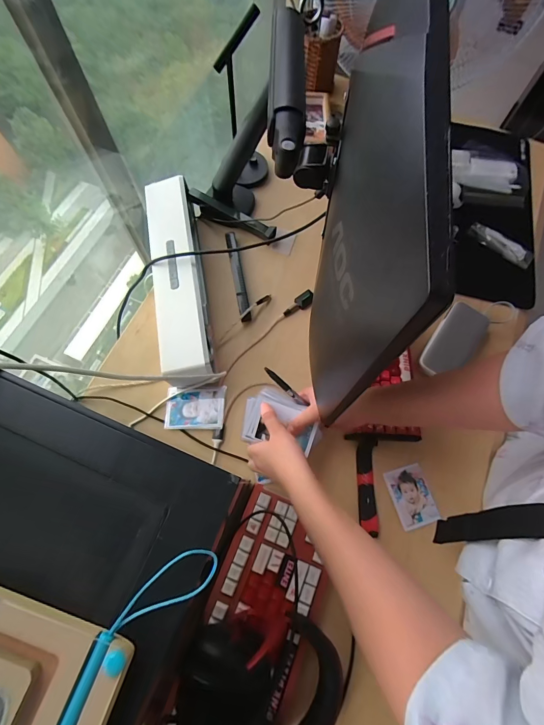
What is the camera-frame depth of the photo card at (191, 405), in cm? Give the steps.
Opposite edges: (165, 407), (225, 407)
True size across the line of sight ~ 10.0 cm
Apparent size = 225 - 165 = 60 px
Focal length ~ 330 px
Depth = focal length * true size / apparent size = 330 * 10.0 / 60 = 55.0 cm
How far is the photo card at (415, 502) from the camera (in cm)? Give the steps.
Opposite edges: (400, 467), (422, 527)
True size across the line of sight ~ 10.3 cm
Apparent size = sqrt((422 - 400)**2 + (527 - 467)**2) = 64 px
Depth = focal length * true size / apparent size = 330 * 10.3 / 64 = 53.1 cm
